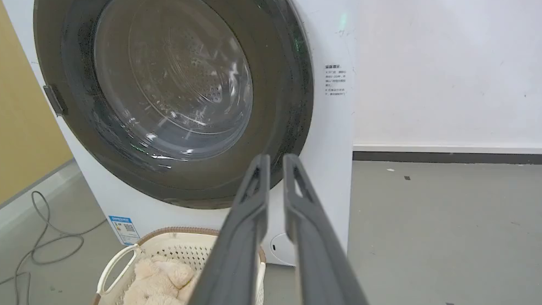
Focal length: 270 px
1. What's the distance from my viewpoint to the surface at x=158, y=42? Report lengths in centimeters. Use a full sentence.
Measured from the camera, the surface at x=158, y=42 is 45.7 cm away.
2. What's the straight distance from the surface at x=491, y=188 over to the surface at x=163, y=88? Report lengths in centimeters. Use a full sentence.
The Euclidean distance from the surface at x=491, y=188 to the surface at x=163, y=88 measures 98.5 cm.
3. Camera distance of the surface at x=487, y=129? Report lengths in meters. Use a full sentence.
Looking through the camera, the surface at x=487, y=129 is about 0.870 m away.
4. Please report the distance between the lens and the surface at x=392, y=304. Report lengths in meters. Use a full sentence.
The surface at x=392, y=304 has a depth from the camera of 0.563 m.
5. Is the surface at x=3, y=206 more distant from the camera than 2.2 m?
no
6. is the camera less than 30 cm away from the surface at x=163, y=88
no
